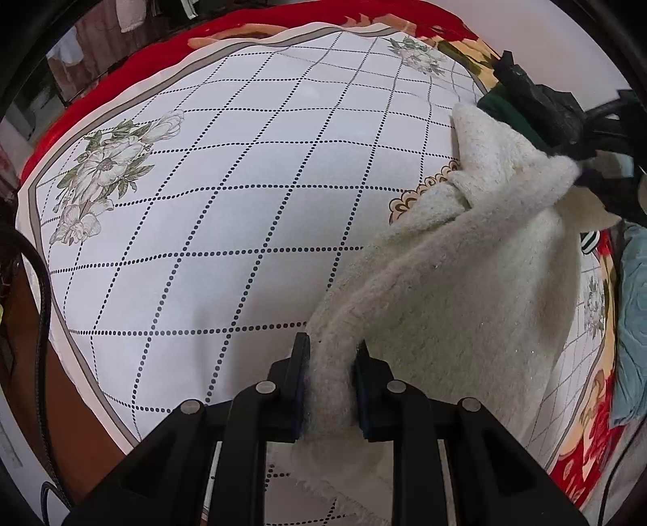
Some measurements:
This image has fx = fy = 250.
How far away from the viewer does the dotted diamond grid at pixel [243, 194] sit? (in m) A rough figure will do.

about 0.19 m

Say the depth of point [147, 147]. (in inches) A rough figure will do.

about 7 in

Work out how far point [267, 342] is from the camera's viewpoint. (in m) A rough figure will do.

about 0.17 m

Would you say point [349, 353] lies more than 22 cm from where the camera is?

no

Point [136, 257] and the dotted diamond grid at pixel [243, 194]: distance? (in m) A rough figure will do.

about 0.10 m

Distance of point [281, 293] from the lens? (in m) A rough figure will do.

about 0.17 m

